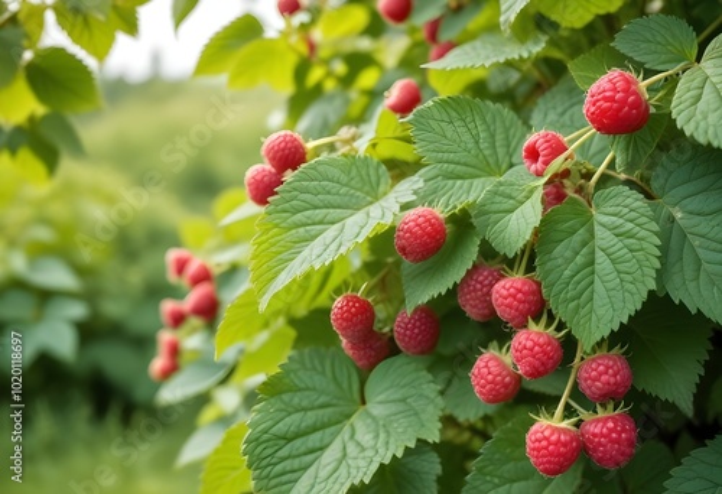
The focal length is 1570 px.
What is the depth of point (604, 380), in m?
0.573
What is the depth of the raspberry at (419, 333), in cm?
63.1
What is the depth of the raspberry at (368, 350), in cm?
65.2
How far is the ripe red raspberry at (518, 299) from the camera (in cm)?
58.0
